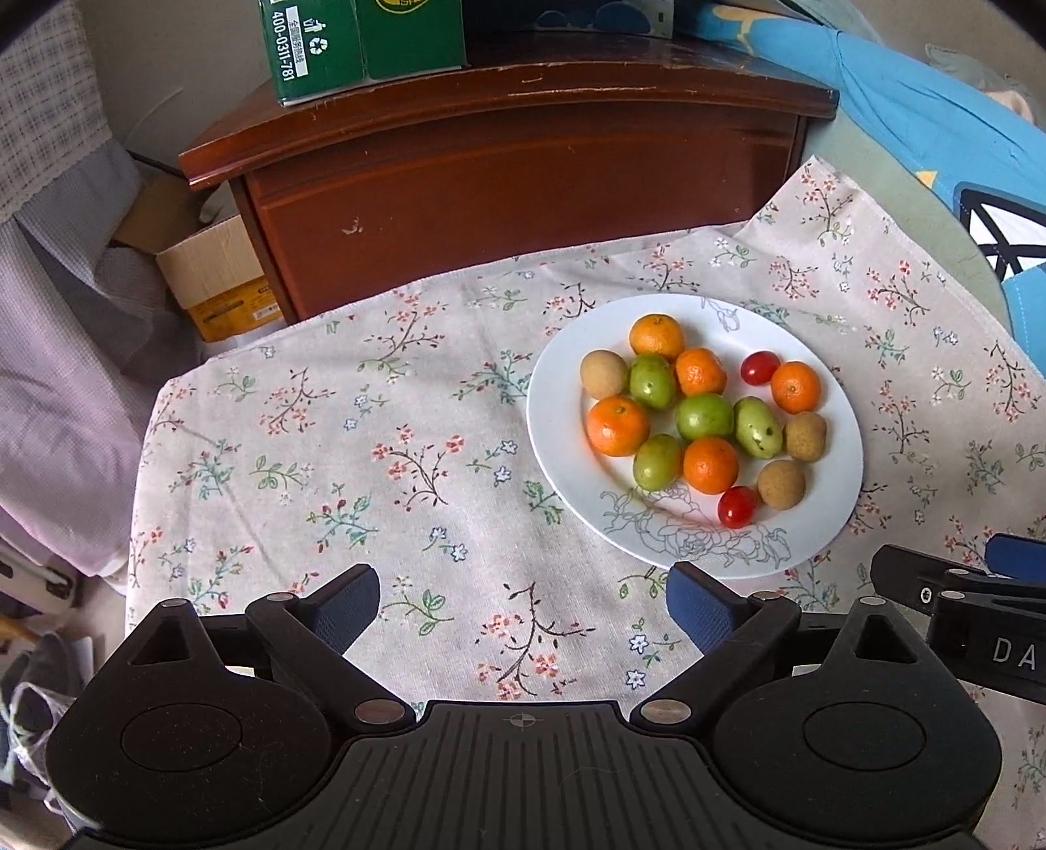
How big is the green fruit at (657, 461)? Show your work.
Actual span ≈ 2.8 cm
Opposite edges: (657, 434), (657, 490)
Apparent span = 490 − 434 = 56 px
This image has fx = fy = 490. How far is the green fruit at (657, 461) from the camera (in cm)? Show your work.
Depth = focal length × actual span / apparent span = 490 × 2.8 / 56 = 24.5 cm
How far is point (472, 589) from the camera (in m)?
0.226
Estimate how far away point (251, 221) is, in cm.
27.0
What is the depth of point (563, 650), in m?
0.207
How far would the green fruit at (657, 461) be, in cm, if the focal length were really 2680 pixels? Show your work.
Depth = focal length × actual span / apparent span = 2680 × 2.8 / 56 = 134.0 cm
